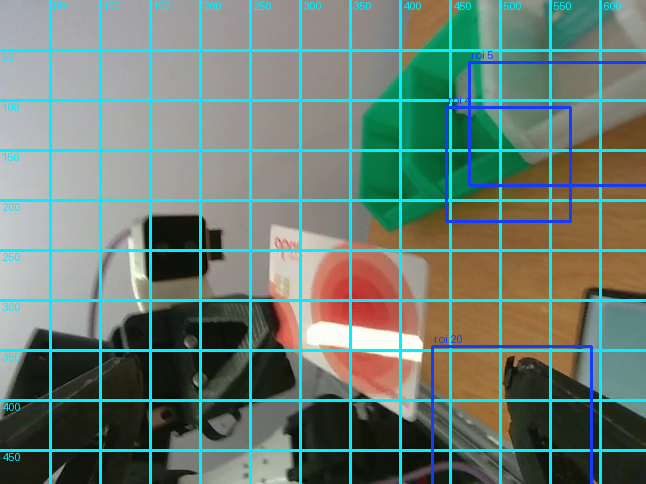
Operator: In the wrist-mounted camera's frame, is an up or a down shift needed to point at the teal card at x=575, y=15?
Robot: up
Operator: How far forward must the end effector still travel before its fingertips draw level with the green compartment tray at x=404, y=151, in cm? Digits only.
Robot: 38.6
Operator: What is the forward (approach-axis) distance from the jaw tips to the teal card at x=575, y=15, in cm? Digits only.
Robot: 33.0
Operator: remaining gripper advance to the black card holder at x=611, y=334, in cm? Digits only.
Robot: 15.3
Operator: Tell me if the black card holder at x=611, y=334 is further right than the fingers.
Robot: Yes.
